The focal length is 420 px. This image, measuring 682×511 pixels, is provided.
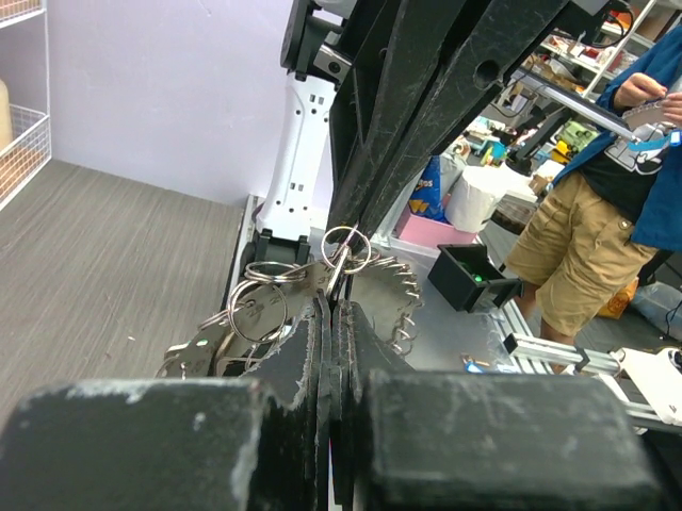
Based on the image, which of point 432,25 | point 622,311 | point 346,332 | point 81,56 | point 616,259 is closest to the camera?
point 346,332

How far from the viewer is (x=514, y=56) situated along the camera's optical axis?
0.143 meters

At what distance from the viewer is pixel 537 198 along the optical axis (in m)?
1.403

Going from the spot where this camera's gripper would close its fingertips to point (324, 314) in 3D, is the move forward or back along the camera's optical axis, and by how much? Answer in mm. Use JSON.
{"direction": "back", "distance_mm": 23}

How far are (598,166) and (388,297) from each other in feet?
4.126

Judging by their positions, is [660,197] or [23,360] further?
[660,197]

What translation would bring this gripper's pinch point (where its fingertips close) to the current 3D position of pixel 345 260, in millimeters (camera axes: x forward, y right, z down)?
(11, 5, -17)

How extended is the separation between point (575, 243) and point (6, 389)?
1340mm

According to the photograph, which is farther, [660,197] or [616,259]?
[616,259]

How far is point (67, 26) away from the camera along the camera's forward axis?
0.627m

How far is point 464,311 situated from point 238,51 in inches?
24.06

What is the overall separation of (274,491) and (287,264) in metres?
0.468

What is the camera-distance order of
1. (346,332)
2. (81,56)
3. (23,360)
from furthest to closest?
(81,56) > (23,360) > (346,332)

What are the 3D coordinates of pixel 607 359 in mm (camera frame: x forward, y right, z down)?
(807, 518, 198)

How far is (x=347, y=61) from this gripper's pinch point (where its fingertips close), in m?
0.118

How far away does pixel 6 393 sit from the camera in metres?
0.416

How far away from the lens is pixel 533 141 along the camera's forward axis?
4.299 ft

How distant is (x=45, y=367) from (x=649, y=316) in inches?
137.72

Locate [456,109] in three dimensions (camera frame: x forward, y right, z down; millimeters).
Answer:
(149, 41, -53)

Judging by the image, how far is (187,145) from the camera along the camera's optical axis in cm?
76.0

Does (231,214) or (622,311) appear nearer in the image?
(231,214)

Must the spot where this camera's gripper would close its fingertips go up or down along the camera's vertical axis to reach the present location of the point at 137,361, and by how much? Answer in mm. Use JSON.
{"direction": "down", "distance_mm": 105}

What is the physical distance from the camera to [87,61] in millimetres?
659

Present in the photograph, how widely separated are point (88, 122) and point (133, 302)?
0.370 meters

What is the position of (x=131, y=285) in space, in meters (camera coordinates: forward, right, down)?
(0.576, -0.291, 0.039)

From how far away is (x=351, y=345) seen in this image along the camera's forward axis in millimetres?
98

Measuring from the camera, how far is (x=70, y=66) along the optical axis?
0.661m
